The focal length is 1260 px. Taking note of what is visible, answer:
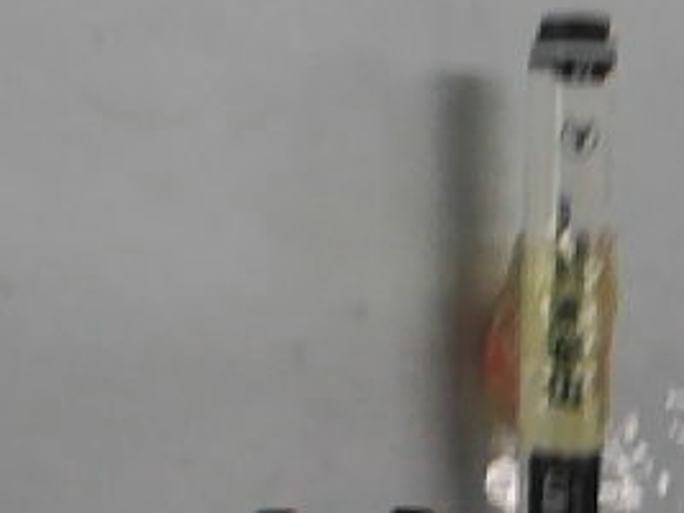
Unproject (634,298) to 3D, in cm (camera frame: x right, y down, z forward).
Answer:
(6.4, 0.9, 27.8)

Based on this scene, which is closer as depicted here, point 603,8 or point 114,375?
point 114,375

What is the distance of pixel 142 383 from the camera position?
236mm

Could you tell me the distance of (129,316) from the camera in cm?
23.6

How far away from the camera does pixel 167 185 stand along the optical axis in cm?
24.1

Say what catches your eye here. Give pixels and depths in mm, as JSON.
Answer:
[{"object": "marker", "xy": [567, 347], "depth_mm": 219}]

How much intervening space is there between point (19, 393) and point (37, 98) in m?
0.053

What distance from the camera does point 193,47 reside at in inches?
9.61

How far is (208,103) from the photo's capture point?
24.5 cm

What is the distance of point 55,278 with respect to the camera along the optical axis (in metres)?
0.230

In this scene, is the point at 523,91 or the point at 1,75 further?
the point at 523,91

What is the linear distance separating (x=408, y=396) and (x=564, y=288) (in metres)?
0.053

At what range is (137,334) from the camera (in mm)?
237

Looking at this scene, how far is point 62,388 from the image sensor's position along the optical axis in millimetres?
229

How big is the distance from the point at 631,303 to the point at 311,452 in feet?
0.263

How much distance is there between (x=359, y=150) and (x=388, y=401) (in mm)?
52

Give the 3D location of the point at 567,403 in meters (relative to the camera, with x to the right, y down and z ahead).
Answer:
(0.039, 0.026, 0.221)

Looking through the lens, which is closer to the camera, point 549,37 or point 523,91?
point 549,37
